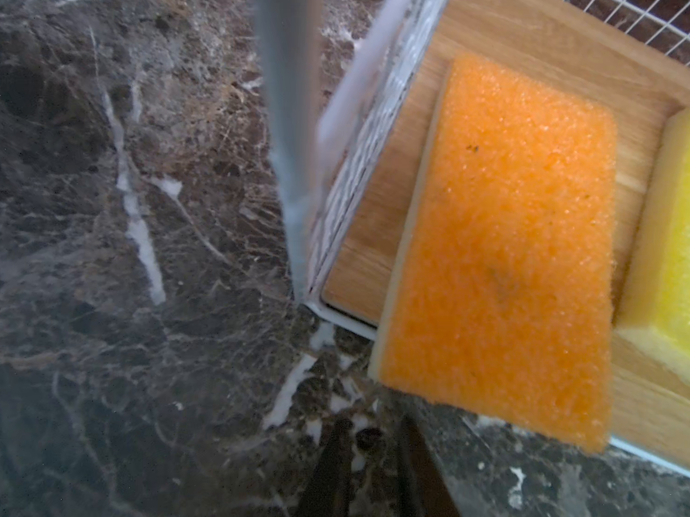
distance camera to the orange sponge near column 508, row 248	97 mm
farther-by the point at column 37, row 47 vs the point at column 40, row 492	37 mm
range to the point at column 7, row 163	124 mm
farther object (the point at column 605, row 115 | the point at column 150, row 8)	the point at column 150, row 8
